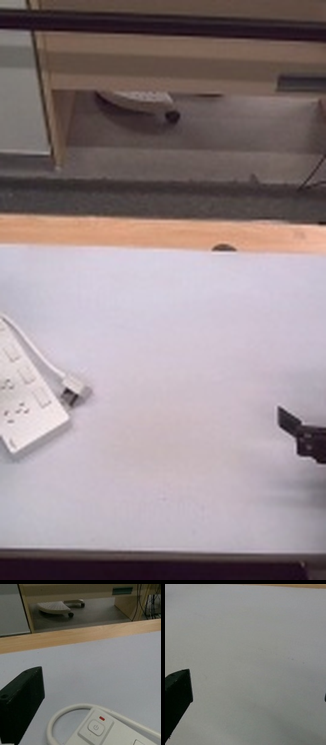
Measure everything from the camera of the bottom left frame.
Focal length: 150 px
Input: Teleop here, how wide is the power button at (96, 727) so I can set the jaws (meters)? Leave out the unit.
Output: 0.017
